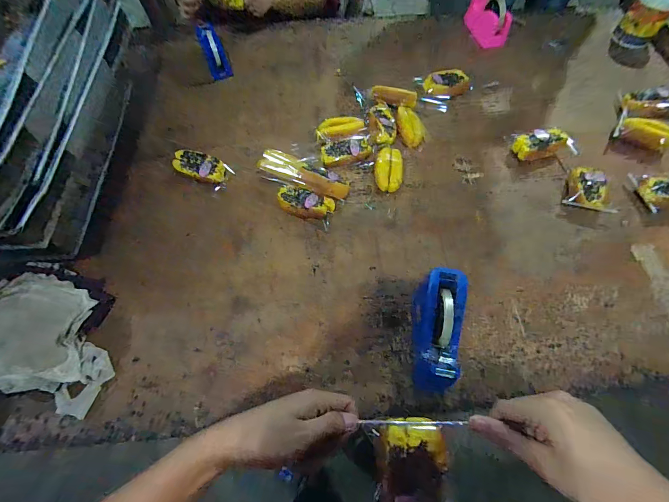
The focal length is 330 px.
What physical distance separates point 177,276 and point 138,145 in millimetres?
379

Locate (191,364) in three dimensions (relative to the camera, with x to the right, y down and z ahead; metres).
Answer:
(-0.270, 0.214, 0.614)

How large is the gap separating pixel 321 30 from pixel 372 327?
37.85 inches

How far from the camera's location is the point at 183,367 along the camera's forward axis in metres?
0.611

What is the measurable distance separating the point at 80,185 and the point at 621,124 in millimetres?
1246

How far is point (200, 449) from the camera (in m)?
0.288

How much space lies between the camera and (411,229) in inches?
29.14

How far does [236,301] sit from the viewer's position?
0.670 meters

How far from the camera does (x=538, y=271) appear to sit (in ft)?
2.246

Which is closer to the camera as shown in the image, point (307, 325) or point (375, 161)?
point (307, 325)

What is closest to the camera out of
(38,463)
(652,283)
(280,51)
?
(38,463)

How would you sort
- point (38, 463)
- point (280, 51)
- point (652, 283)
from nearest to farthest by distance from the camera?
point (38, 463) < point (652, 283) < point (280, 51)

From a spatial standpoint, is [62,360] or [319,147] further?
[319,147]

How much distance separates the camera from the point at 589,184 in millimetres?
726

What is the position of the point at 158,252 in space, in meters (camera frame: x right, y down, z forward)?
(-0.390, 0.004, 0.723)

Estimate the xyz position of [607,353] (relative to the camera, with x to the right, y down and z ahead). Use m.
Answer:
(0.507, 0.191, 0.606)

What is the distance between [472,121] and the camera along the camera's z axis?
0.871 meters

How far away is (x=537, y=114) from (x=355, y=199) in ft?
1.753

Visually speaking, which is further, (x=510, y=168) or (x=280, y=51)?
(x=280, y=51)

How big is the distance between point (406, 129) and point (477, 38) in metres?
0.460

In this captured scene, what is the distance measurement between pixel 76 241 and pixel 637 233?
1.197 meters

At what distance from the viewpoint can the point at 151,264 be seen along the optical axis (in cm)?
71.0

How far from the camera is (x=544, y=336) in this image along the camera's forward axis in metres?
0.624
